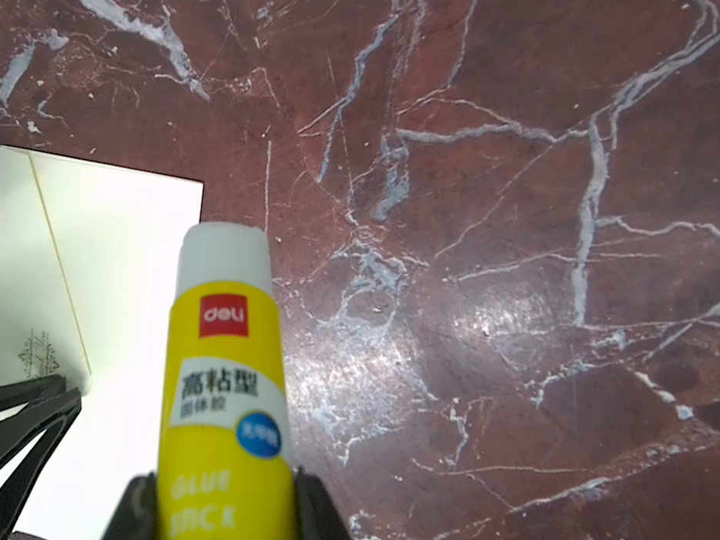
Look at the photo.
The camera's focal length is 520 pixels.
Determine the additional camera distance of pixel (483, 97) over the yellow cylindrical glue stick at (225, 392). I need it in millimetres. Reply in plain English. 141 mm farther.
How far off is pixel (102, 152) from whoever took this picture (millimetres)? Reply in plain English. Maybe 233 mm.
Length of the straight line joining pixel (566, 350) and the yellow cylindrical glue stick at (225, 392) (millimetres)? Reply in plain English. Roughly 207 mm in a straight line.
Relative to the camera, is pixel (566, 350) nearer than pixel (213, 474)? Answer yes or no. No
